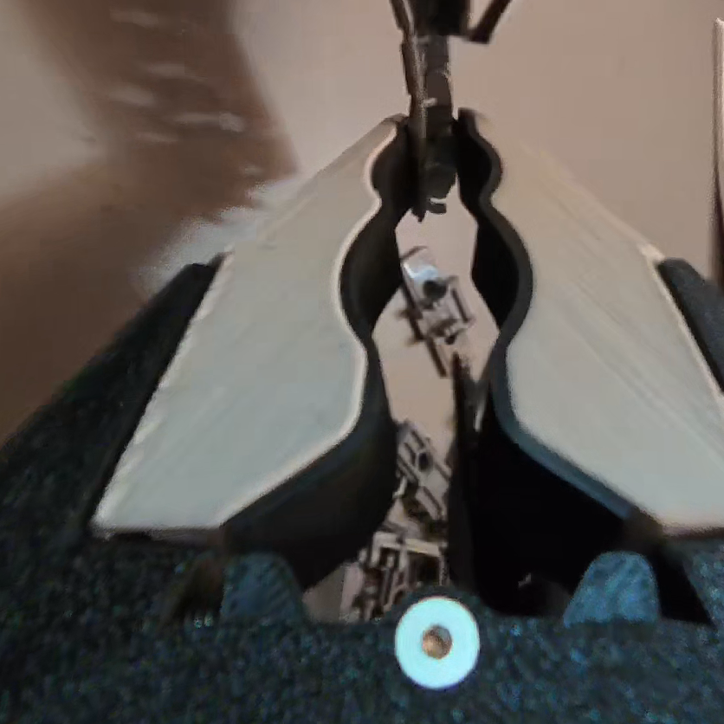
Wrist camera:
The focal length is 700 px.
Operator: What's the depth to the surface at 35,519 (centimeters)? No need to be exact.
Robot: The surface at 35,519 has a depth from the camera of 7 cm.
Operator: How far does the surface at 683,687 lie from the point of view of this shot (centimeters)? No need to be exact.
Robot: Looking through the camera, the surface at 683,687 is about 5 cm away.
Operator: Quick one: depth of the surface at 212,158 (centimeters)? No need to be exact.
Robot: Relative to the camera, the surface at 212,158 sits at a depth of 16 cm.
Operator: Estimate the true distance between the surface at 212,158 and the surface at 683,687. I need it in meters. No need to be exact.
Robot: distance from the surface at 212,158 to the surface at 683,687 is roughly 0.14 m
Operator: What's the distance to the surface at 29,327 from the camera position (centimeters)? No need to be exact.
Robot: The camera is separated from the surface at 29,327 by 15 cm.
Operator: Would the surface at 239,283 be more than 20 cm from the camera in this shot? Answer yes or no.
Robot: No.
